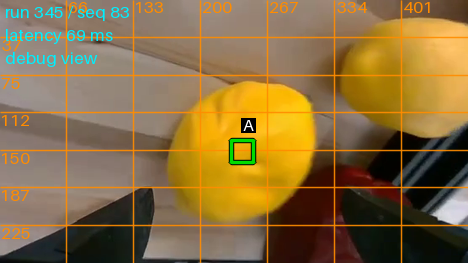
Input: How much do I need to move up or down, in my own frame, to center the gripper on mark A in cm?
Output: Up by 2.2 cm
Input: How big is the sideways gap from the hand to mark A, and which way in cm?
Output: Left by 0.5 cm
